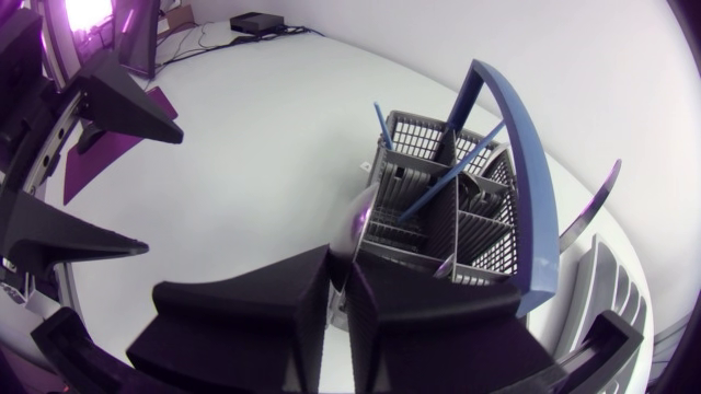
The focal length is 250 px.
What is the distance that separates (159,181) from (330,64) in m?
0.487

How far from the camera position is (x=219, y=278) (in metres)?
0.251

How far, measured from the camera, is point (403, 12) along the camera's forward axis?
20.72 inches

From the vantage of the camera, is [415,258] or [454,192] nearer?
[415,258]

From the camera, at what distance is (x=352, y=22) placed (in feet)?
2.144

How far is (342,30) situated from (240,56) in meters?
0.332

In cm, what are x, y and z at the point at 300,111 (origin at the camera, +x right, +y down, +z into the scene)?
(-7.5, -13.9, 45.3)

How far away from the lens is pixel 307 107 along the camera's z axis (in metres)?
0.462

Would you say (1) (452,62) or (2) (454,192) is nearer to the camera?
(2) (454,192)

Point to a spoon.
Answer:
(358, 220)

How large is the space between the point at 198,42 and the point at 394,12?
0.751 m

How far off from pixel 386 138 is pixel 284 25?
0.811 meters

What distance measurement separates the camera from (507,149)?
0.791 feet

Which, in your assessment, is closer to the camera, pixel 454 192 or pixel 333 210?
pixel 454 192

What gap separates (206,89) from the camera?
1.670ft

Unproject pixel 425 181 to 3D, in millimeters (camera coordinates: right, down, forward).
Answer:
(86, -3, 243)

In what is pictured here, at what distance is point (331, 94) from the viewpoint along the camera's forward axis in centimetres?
49.5

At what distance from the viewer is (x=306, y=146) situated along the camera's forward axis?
39.3cm
